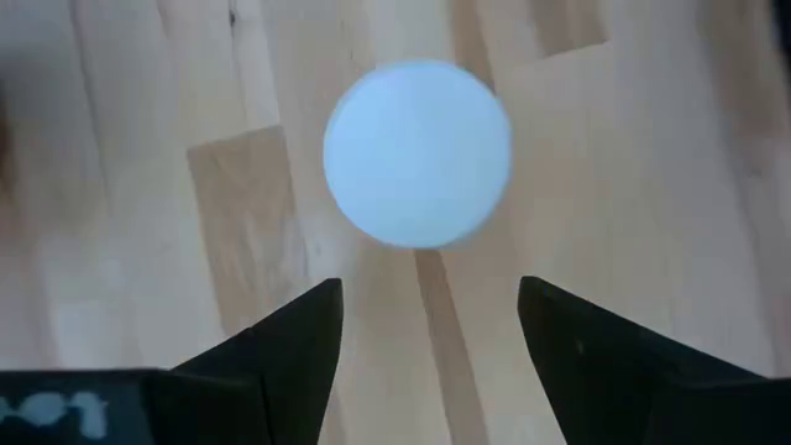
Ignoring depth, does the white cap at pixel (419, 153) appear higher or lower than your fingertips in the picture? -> Higher.
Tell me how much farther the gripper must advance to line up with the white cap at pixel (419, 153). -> 0.009 meters.
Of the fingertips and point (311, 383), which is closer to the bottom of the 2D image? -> Point (311, 383).
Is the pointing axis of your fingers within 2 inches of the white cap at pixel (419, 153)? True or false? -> true
